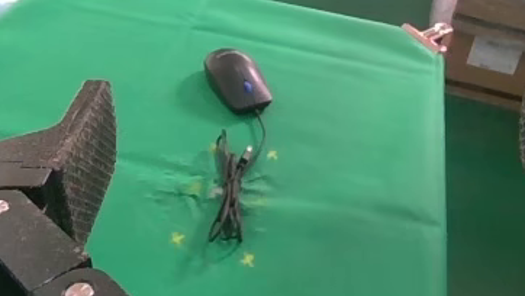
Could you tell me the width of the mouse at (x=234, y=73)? Approximately 5.5cm
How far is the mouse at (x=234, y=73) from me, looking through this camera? Approximately 73.8cm
